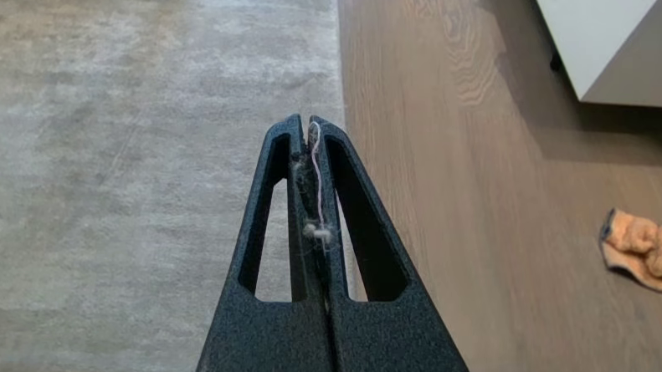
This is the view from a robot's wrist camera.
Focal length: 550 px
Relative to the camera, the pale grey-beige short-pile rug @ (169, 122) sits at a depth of 114.1 centimetres.
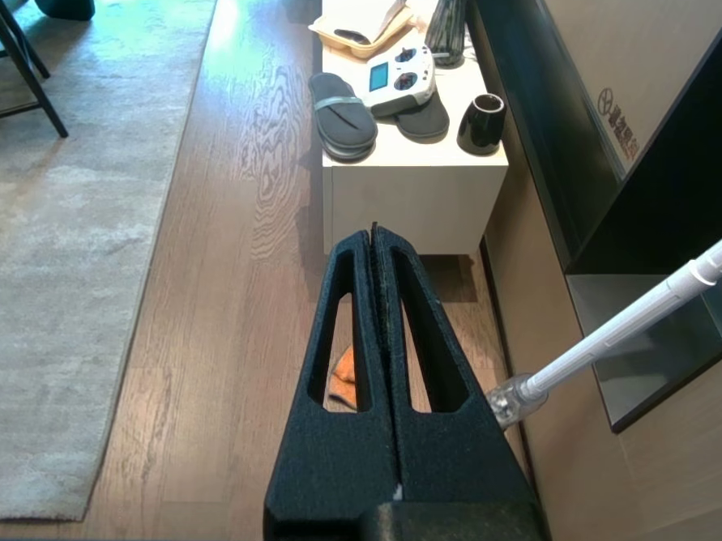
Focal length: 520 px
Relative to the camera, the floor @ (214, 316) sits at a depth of 131.0 centimetres.
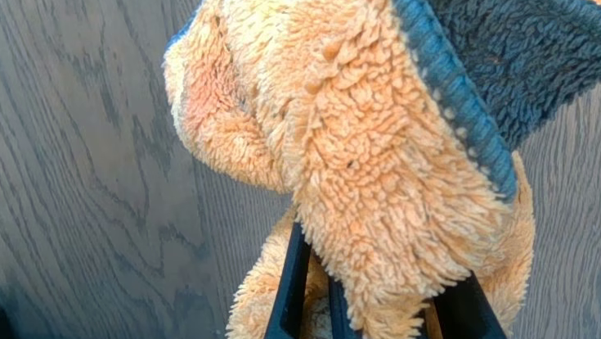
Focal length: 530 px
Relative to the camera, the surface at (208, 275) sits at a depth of 48.5 centimetres.
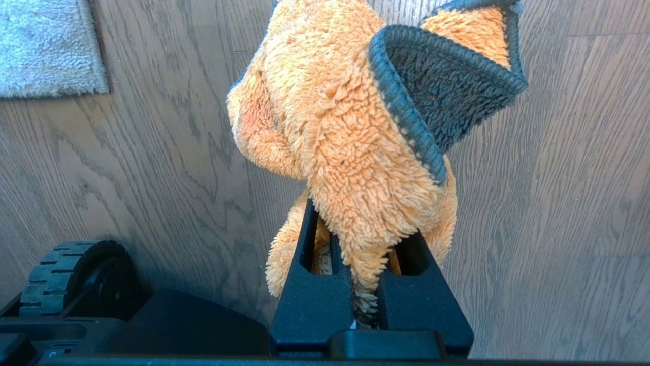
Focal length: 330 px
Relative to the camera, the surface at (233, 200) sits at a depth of 46.3 centimetres.
